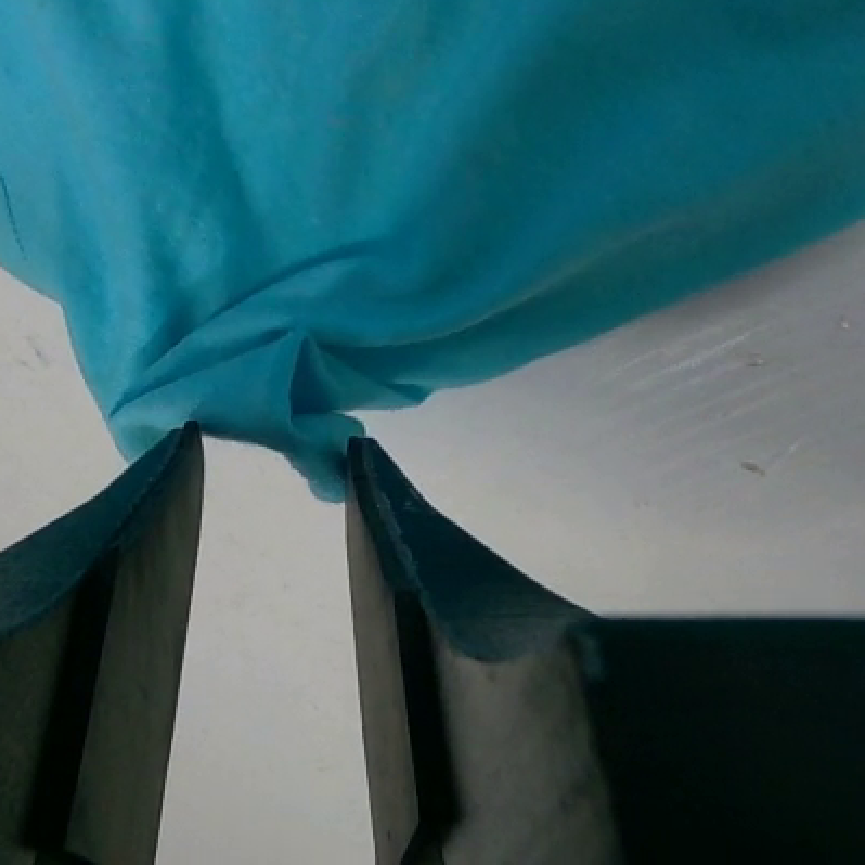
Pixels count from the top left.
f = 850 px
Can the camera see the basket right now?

No.

